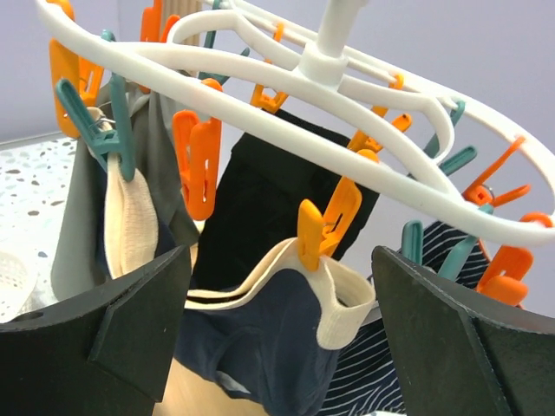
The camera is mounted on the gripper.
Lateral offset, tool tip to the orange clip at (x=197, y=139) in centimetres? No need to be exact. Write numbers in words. Left by four centimetres
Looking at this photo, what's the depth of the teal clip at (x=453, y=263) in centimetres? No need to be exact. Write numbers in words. Sixteen centimetres
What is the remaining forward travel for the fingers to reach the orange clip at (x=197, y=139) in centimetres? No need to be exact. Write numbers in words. Five centimetres
